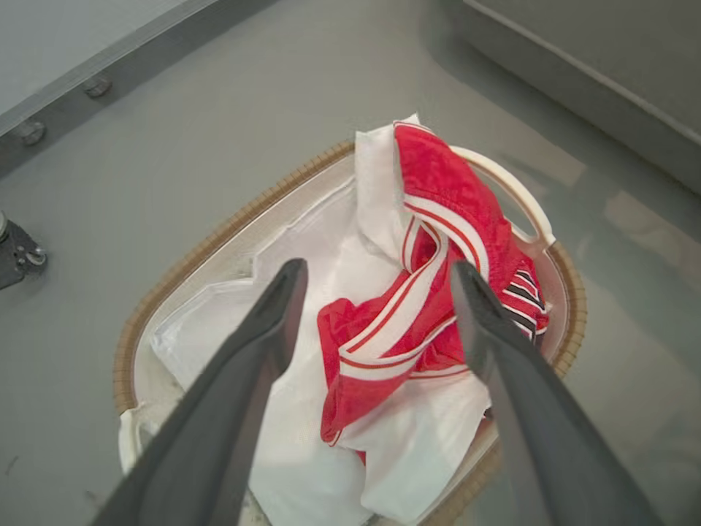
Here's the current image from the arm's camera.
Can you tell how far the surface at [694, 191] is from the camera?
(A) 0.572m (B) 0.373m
B
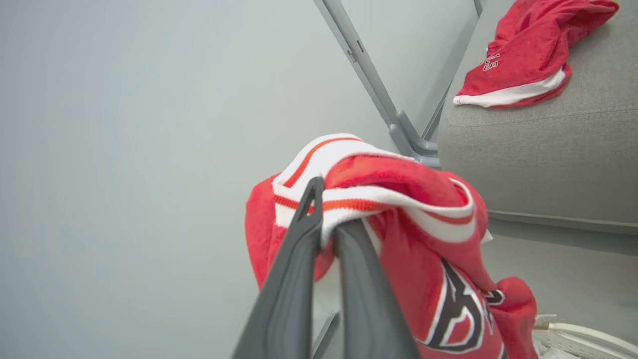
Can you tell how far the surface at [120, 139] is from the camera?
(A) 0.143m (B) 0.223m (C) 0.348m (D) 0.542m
C
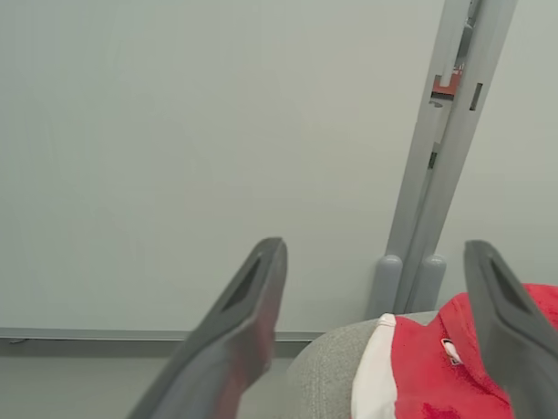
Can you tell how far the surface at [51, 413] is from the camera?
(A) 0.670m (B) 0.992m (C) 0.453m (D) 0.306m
A
